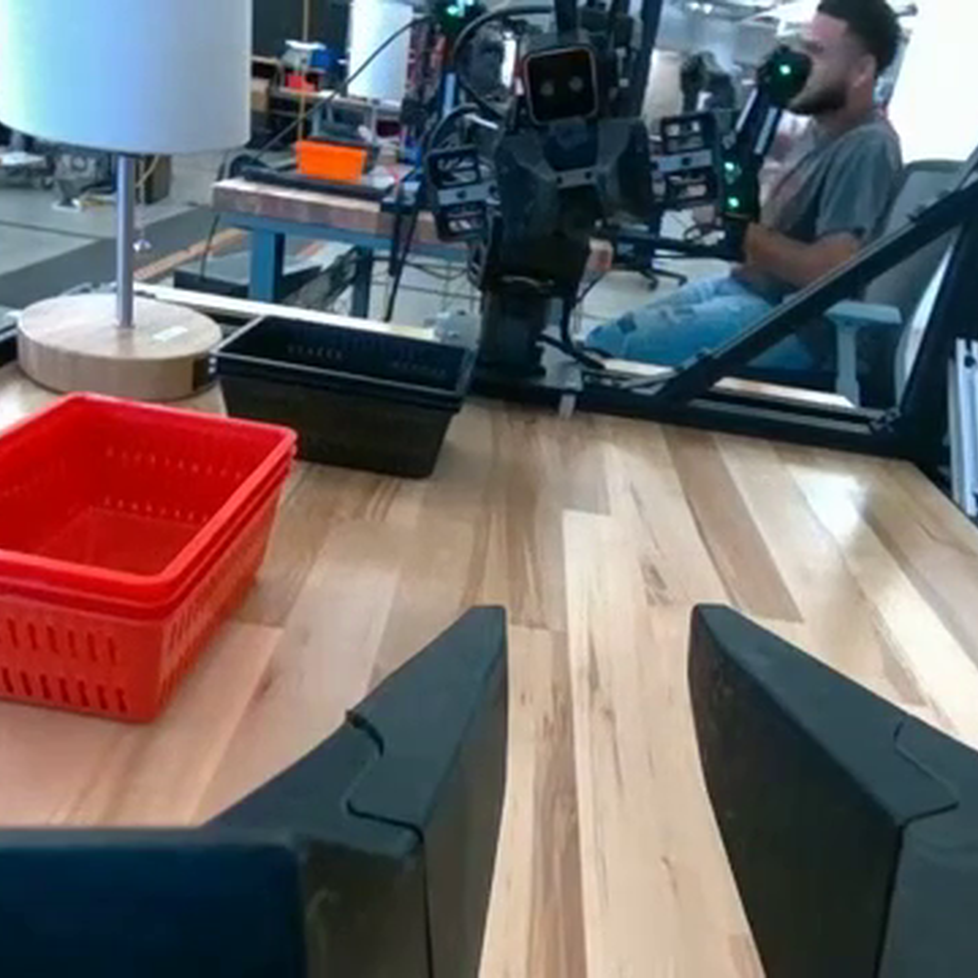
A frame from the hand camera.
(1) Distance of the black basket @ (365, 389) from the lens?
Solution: 53.8 centimeters.
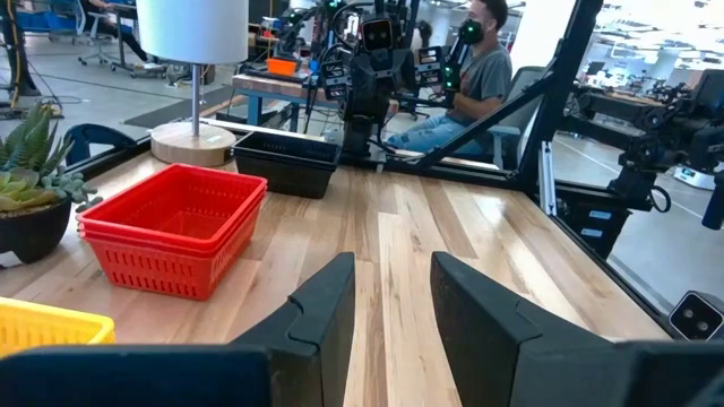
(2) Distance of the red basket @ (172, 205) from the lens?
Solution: 42.8 centimeters.
